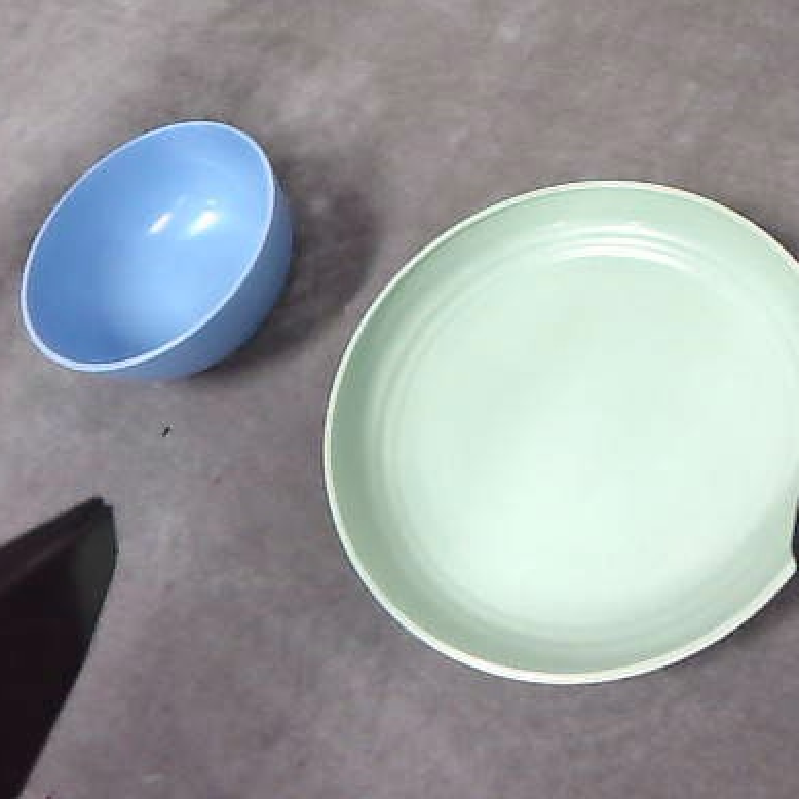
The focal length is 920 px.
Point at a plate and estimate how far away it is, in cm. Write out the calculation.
Position in the image: (586, 426)
Edges: (456, 659), (714, 204)
Span in pixels = √((714 − 456)² + (659 − 204)²) = 523 px
True span ≈ 19.8 cm
Distance from the camera = focal length × true span / span in pixels = 920 × 19.8 / 523 = 34.8 cm
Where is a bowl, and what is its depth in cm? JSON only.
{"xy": [161, 249], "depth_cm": 49.1}
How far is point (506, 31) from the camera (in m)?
0.50
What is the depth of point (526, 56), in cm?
48.3
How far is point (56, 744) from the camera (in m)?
0.38
